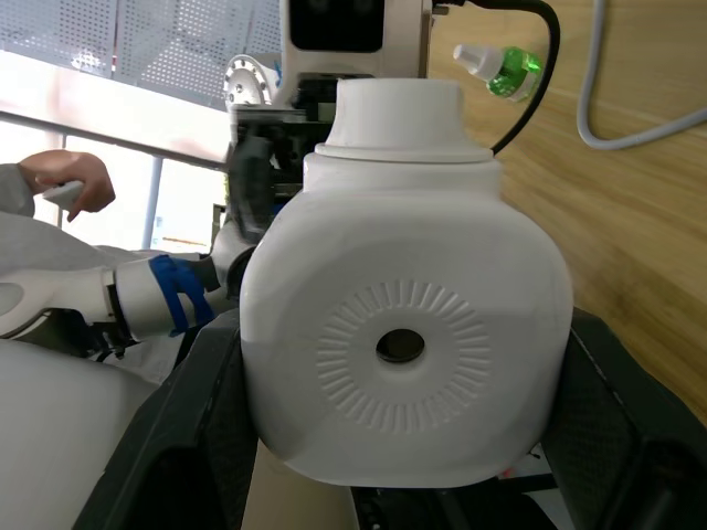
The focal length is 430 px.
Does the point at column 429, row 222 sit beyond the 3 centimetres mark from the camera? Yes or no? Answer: Yes.
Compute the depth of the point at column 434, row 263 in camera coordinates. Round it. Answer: The camera is 7 centimetres from the point at column 434, row 263.
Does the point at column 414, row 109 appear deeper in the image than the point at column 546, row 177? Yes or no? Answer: No.
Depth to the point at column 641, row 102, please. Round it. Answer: That's 29 centimetres.
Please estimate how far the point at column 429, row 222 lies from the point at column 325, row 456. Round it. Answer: Somewhere around 5 centimetres.
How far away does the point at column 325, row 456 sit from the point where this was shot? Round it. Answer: Roughly 8 centimetres from the viewpoint.
